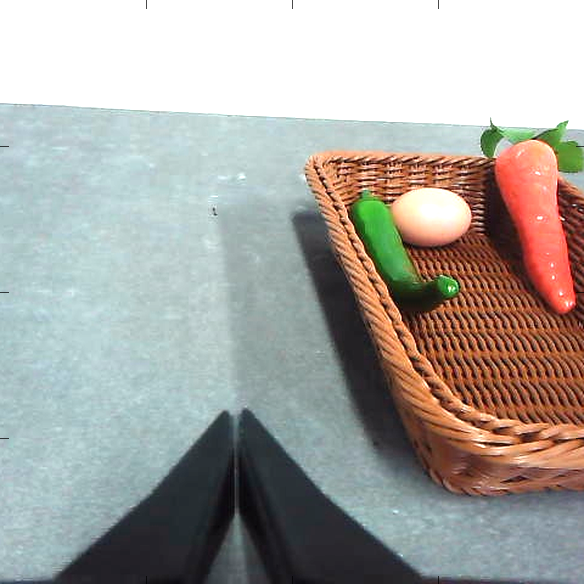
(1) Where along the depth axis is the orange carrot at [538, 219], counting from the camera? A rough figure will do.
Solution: The camera is 382 mm from the orange carrot at [538, 219].
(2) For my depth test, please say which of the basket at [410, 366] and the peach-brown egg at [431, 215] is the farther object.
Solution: Looks like the peach-brown egg.
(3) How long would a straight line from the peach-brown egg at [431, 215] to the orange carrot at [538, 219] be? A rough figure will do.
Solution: Approximately 69 mm.
